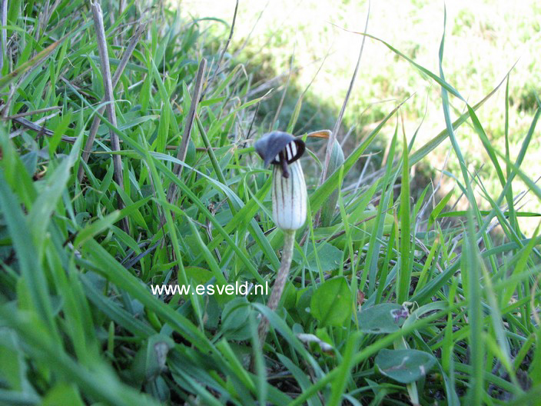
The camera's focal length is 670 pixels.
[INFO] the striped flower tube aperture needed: 1.2 cm
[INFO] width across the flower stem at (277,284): 0.4 cm
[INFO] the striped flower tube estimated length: 3.9 cm
